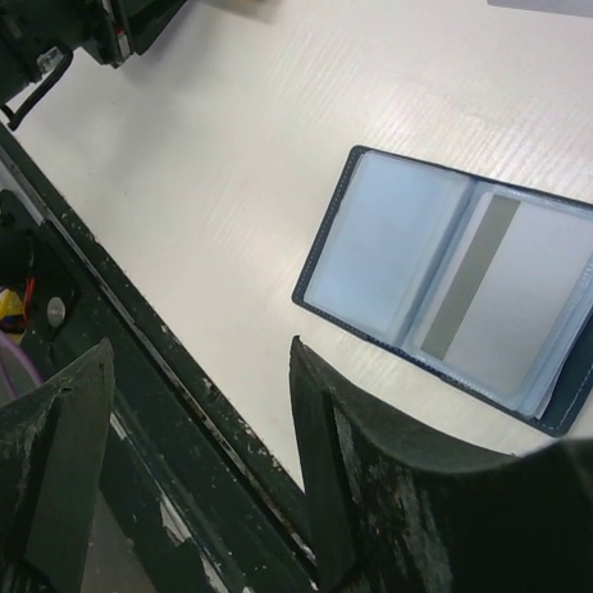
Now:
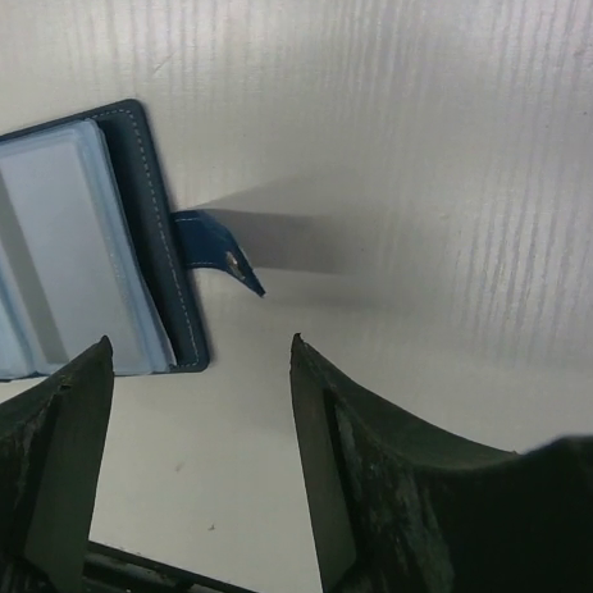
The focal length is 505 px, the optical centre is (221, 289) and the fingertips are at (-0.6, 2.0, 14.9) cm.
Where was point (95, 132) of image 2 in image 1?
out of view
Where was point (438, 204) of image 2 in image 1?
out of view
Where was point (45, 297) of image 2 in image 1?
[467, 309]
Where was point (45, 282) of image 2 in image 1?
[478, 300]
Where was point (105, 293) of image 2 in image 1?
[526, 337]
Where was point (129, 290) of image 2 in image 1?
[553, 349]
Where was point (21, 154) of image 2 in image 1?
[548, 209]
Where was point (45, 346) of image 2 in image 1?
[427, 340]
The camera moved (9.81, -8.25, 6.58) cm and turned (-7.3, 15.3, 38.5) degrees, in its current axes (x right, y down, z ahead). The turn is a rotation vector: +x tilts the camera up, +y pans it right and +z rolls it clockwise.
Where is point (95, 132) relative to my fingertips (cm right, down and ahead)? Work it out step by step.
Same point in image 1: out of view, so can't triangulate
Depth by eye: about 16.8 cm
Right of the camera = (x - centre x) * depth / focal length = (95 - 221) * 16.8 / 505 = -4.2 cm
Down from the camera = (y - centre y) * depth / focal length = (132 - 289) * 16.8 / 505 = -5.2 cm
From the fingertips = (right, down, depth) - fingertips = (-4.2, -5.2, 16.8) - (-0.6, 2.0, 14.9) = (-3.6, -7.2, 1.9) cm
Between the fingers? no
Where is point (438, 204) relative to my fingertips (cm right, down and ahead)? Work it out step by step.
Same point in image 1: out of view, so can't triangulate
Depth by eye: about 15.2 cm
Right of the camera = (x - centre x) * depth / focal length = (438 - 221) * 15.2 / 505 = 6.5 cm
Down from the camera = (y - centre y) * depth / focal length = (204 - 289) * 15.2 / 505 = -2.6 cm
From the fingertips = (right, down, depth) - fingertips = (6.5, -2.6, 15.2) - (-0.6, 2.0, 14.9) = (7.1, -4.6, 0.3) cm
Between the fingers? no
